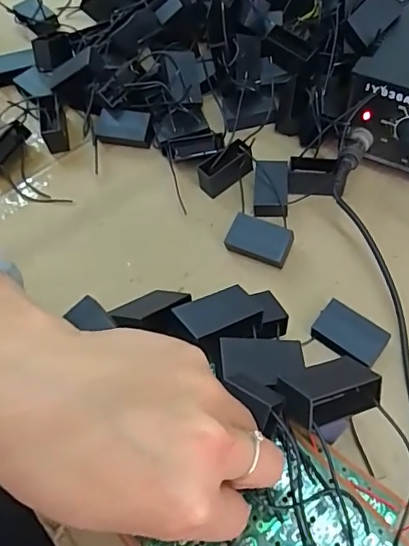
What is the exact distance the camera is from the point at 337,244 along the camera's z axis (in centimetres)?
38.8

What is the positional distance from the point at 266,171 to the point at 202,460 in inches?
11.39

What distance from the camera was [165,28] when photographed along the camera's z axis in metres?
0.497

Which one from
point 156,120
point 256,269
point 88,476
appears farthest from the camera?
point 156,120

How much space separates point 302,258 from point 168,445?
242 millimetres

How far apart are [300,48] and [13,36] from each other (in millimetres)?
330

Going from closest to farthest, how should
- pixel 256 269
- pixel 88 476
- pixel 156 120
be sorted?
pixel 88 476, pixel 256 269, pixel 156 120

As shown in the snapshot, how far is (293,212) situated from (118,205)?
0.151 meters

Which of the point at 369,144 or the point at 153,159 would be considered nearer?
the point at 369,144

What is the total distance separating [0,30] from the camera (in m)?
0.584

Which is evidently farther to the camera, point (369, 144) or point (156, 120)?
point (156, 120)

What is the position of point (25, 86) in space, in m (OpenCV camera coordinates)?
(-0.177, -0.189, 0.522)

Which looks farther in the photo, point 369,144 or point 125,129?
point 125,129

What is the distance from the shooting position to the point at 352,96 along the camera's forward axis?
1.237 ft

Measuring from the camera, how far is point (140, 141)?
462 mm

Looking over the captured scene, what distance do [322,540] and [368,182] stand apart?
0.284 meters

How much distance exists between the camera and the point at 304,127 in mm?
447

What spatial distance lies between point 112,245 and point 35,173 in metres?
0.113

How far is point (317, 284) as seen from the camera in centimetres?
37.2

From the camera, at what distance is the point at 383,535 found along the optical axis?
0.243 m

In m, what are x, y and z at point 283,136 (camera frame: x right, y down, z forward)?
(0.077, -0.131, 0.466)

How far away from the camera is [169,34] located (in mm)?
501

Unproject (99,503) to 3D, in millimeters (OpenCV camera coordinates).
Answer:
(-34, 77, 181)
